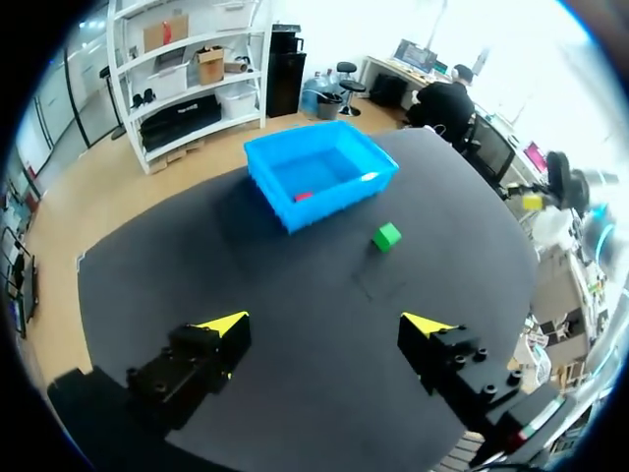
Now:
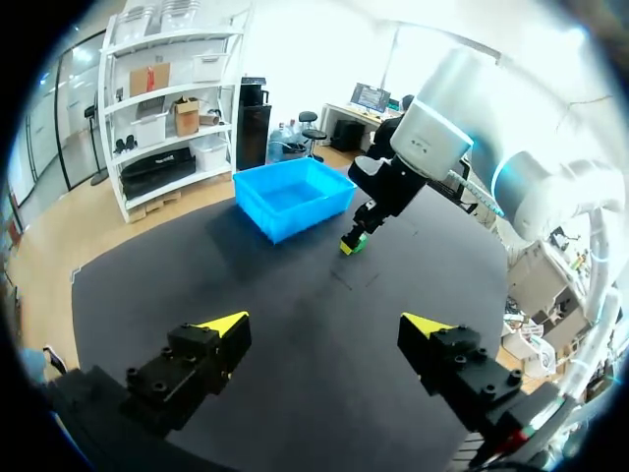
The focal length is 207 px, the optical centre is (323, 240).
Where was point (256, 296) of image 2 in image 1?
[263, 295]
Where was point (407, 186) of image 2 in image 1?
moved
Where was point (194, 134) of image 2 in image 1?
[219, 82]
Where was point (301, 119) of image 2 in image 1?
[339, 69]
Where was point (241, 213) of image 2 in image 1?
[255, 188]
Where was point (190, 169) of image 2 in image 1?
[215, 117]
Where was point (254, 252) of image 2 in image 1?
[266, 241]
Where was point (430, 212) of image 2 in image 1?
[470, 203]
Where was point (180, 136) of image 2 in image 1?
[203, 84]
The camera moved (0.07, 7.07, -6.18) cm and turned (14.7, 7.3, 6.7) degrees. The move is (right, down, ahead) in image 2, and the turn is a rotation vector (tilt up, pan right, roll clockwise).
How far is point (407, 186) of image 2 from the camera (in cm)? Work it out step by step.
Same point in image 1: it moved, so can't triangulate
Depth ~ 26.2 cm
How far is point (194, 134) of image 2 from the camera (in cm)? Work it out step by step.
Same point in image 1: (219, 82)
Lens distortion: too large to triangulate
Depth ~ 118.2 cm
